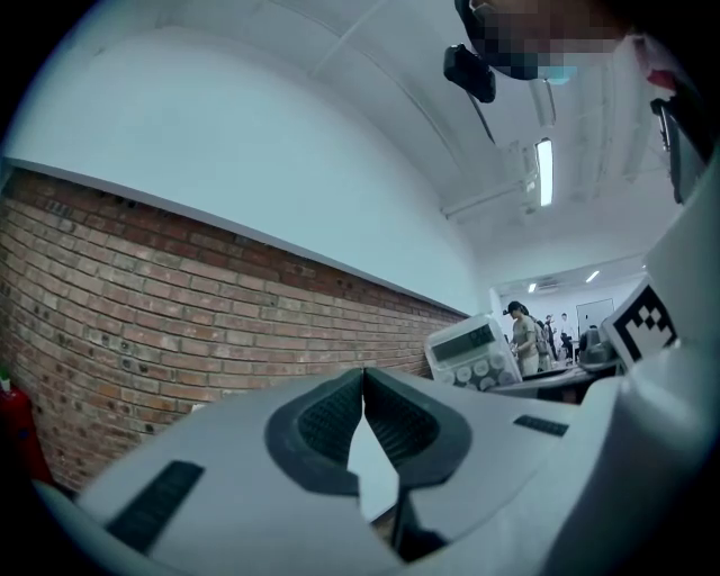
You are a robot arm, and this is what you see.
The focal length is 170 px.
Operator: Which has the larger distance to the camera, the calculator at <475, 352> or the spot at <303, 197>?
Robot: The spot at <303, 197>.
Operator: Which has the larger distance to the camera, the spot at <475, 228> or the spot at <313, 156>?
Robot: The spot at <475, 228>.
Operator: Which has the larger distance to the camera, the spot at <277, 340> or the spot at <325, 217>?
Robot: The spot at <325, 217>.
Operator: Estimate the distance from the camera to the spot at <252, 169>. A rough figure will do. Don't use digits.
Robot: Five hundred forty-eight millimetres.
Operator: Looking at this photo, what's the depth of the spot at <316, 326>? A rough figure will do. Don't use digits.
Robot: Eight hundred millimetres.
